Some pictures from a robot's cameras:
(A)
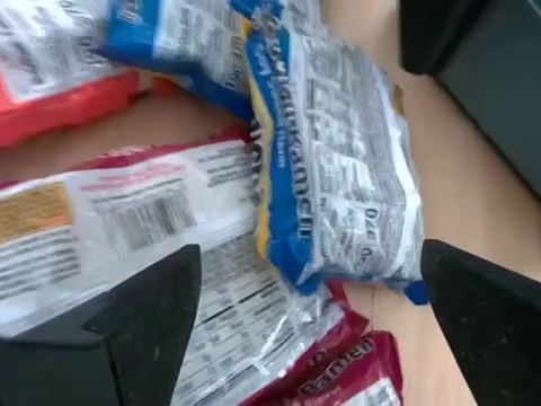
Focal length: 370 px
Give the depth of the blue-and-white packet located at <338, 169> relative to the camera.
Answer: 0.144 m
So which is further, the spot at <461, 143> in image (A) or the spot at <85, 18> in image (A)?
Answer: the spot at <461, 143> in image (A)
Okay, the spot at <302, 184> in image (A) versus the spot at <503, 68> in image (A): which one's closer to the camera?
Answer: the spot at <302, 184> in image (A)
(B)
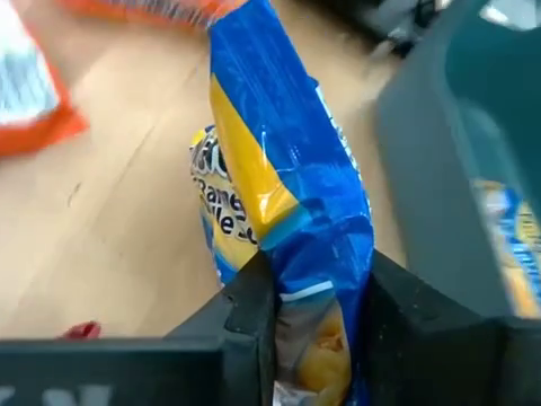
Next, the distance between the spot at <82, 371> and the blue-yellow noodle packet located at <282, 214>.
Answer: 0.053 m
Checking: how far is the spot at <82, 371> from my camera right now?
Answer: 0.036 m
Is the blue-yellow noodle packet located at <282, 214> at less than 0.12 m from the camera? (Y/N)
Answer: Y
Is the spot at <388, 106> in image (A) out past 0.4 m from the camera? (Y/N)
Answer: N
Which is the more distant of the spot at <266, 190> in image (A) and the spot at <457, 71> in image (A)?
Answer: the spot at <457, 71> in image (A)
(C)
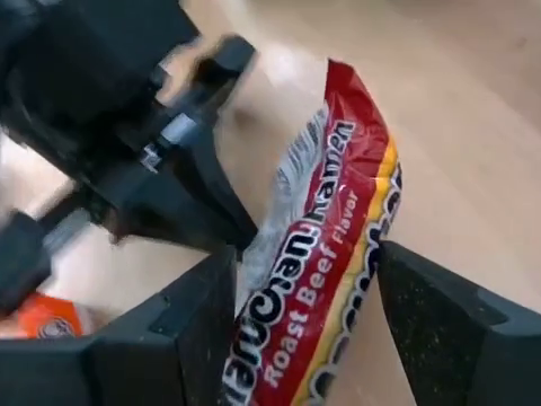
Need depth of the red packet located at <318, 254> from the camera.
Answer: 0.105 m
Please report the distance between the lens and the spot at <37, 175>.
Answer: 0.306 m
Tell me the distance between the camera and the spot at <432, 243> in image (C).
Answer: 0.167 m
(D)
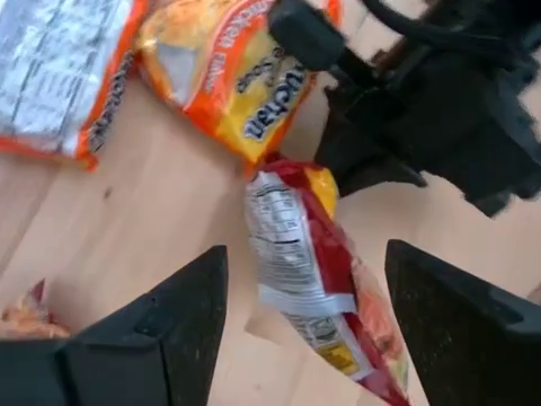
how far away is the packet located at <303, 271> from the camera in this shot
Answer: 0.161 m
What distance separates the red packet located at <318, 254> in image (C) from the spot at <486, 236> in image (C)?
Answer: 0.097 m
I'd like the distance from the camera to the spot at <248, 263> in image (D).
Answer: 0.235 m
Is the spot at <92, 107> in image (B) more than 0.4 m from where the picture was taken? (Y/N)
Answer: N
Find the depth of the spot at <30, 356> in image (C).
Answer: 0.035 m
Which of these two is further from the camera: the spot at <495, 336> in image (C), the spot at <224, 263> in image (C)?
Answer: the spot at <224, 263> in image (C)
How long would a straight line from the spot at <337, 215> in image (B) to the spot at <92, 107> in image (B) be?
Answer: 0.174 m
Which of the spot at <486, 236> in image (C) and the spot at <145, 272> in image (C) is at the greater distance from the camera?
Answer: the spot at <145, 272> in image (C)
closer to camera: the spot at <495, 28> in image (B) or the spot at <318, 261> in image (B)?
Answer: the spot at <318, 261> in image (B)
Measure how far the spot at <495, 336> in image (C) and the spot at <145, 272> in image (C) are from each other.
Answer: 0.200 m
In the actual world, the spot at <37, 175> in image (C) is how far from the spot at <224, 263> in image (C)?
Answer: 0.288 m
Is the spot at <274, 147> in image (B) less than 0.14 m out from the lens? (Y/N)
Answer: Y
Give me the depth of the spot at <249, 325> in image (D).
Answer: 0.230 m
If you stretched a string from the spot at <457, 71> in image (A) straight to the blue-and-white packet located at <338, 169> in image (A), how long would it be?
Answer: 0.159 m
